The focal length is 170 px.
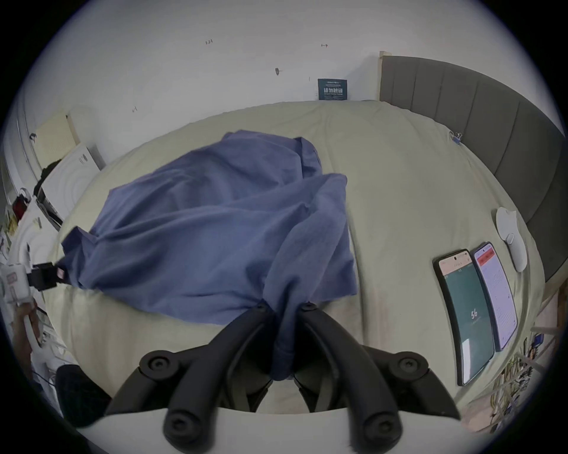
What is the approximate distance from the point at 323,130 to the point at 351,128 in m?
0.076

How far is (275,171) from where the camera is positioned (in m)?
0.234

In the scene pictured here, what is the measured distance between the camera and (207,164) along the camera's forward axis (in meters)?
0.265

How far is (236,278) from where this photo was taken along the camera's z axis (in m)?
0.144

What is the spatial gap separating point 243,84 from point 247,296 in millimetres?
1045

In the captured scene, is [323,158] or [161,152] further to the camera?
[161,152]

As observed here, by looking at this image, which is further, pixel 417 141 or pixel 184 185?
pixel 417 141

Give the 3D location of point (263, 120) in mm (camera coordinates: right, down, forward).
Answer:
(-68, -350, 475)

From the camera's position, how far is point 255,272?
0.143 meters

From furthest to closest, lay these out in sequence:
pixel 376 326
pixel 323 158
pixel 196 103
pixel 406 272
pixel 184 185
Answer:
pixel 196 103
pixel 323 158
pixel 184 185
pixel 406 272
pixel 376 326

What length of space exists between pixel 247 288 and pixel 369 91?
1196 millimetres

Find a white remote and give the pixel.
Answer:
[512,243]

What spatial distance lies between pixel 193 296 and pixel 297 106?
2.390ft

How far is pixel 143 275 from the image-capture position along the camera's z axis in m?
0.150

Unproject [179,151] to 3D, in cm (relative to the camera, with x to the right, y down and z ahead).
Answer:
(-32.3, -23.3, 41.8)

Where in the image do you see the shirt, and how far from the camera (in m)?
(214,220), 0.176 m

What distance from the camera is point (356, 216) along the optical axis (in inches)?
7.68

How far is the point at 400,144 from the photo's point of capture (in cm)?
29.7

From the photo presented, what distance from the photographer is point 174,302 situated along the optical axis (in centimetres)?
13.9
